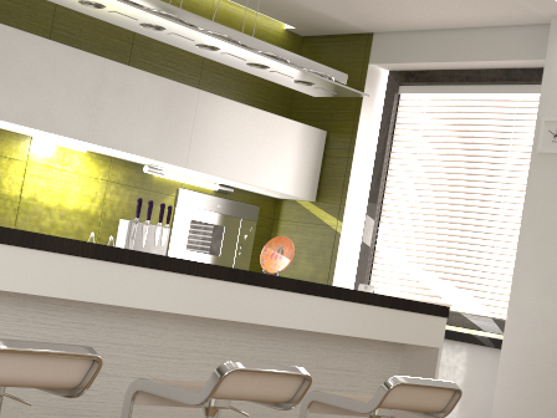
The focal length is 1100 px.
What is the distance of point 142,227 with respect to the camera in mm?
5923

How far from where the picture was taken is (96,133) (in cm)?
543

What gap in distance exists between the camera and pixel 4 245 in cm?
340

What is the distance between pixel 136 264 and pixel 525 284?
7.91 ft

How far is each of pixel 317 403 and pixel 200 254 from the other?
2382mm

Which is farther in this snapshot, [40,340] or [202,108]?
[202,108]

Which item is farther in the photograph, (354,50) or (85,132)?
(354,50)

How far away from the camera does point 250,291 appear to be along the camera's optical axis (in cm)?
419

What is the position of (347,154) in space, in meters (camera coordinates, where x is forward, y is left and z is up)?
(6.54, -0.41, 0.32)

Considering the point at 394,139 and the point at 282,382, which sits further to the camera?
the point at 394,139

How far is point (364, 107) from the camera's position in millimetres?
6554

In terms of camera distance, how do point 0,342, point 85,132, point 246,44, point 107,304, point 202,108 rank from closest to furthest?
point 0,342, point 107,304, point 246,44, point 85,132, point 202,108

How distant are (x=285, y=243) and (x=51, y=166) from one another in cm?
142

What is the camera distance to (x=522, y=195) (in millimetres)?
5912

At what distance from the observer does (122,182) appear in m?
5.99

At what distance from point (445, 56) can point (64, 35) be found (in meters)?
2.10

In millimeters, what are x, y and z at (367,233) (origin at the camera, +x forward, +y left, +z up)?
(6543, -526, -143)

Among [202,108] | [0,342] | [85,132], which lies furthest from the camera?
[202,108]

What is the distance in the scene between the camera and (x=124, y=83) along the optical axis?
218 inches

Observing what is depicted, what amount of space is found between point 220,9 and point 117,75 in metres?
1.14

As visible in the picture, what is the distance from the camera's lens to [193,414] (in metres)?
4.30

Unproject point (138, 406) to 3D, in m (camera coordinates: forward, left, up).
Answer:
(4.10, 0.52, -0.73)

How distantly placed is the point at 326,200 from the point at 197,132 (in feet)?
3.48
